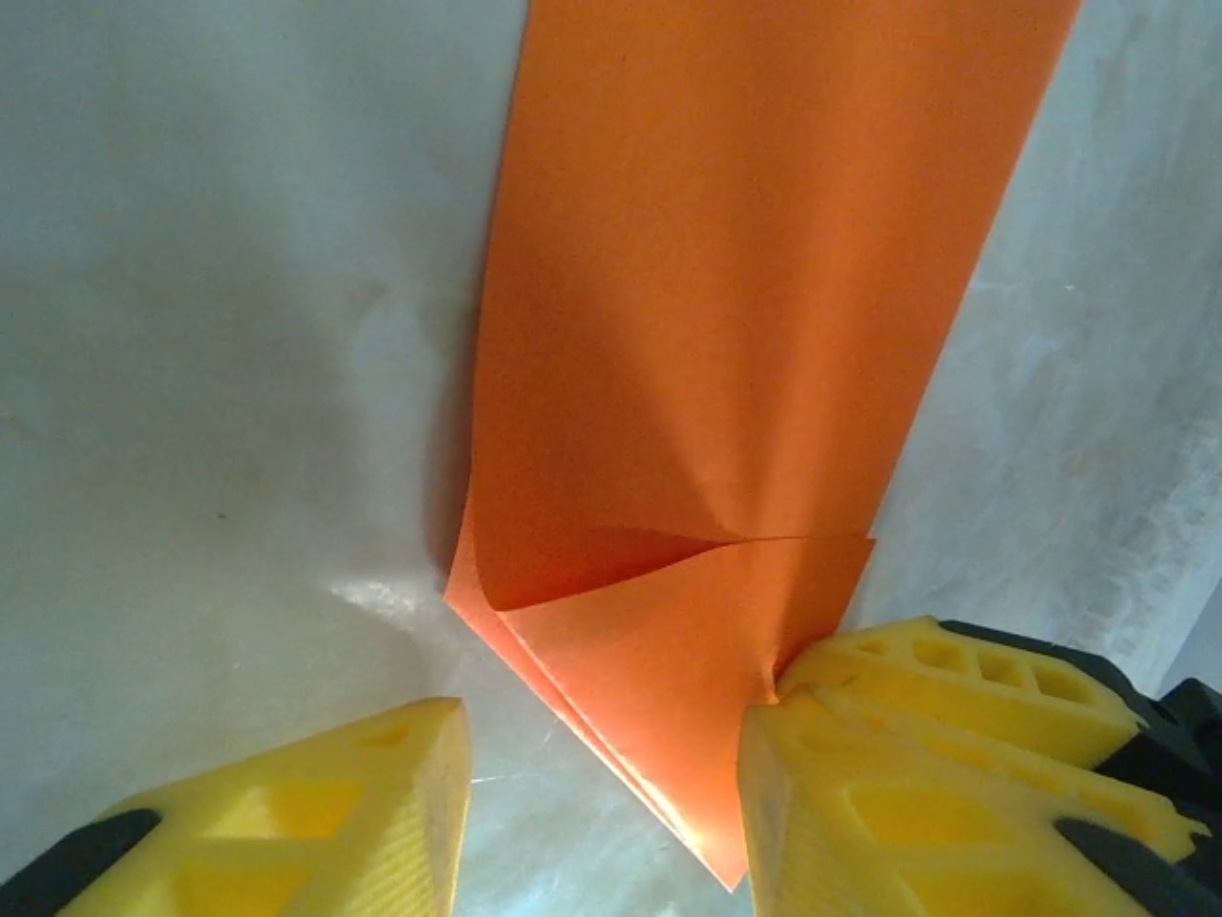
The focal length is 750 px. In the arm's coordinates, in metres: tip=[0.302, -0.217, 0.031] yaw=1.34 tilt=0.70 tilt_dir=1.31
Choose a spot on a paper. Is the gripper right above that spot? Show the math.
Paper: at (745, 287)
Going straight down, the gripper lands at: (530, 670)
Offset right in the picture ≈ 0.037 m
Offset up in the picture ≈ 0.048 m
Picture right, in the arm's axes = (cos(yaw), sin(yaw)) = (cos(1.34), sin(1.34)) = (0.229, 0.973)
Picture up, in the arm's axes = (-sin(yaw), cos(yaw)) = (-0.973, 0.229)
Move = offset right * picture right + offset up * picture up = 0.037 * (0.229, 0.973) + 0.048 * (-0.973, 0.229) = (-0.038, 0.047) m
New position = tip + move = (0.302, -0.217) + (-0.038, 0.047) = (0.264, -0.170) m
Length of the move = sqrt((-0.038)^2 + 0.047^2) = 0.060 m
Lined up (within 0.02 m)? 0.060 >= 0.02, so no
